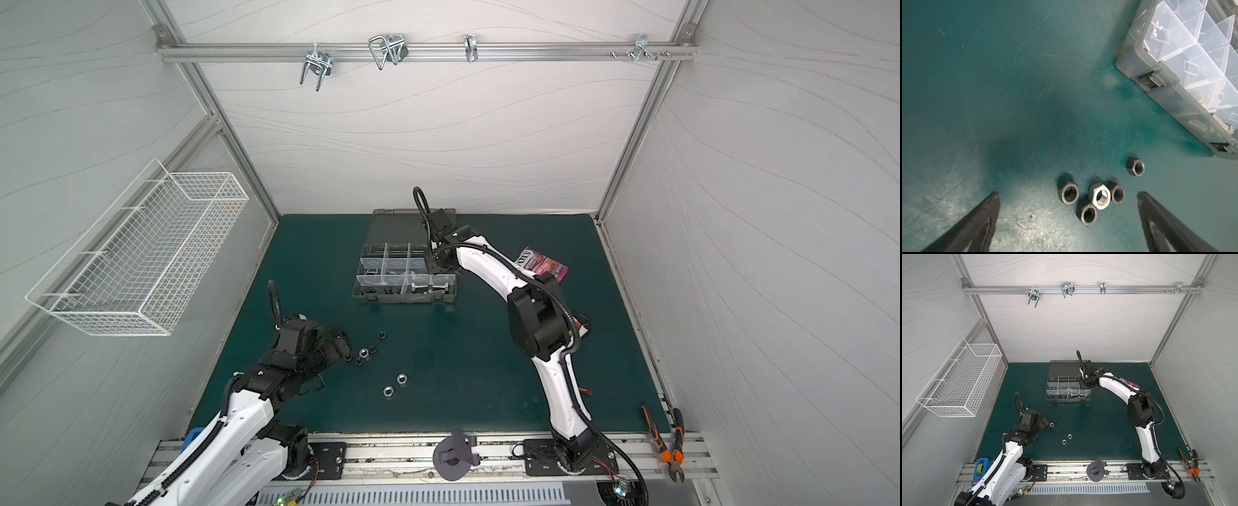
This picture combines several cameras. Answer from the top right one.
[request] how far is the loose silver nut near (x=1100, y=197) in front of gripper along the direction its pointing
a: 10 in
b: 4 in
c: 6 in
d: 2 in
[reply] d: 2 in
[request] Does the loose silver nut near (x=1100, y=197) lie left or right of the jaws?
a: left
b: right
[reply] b: right
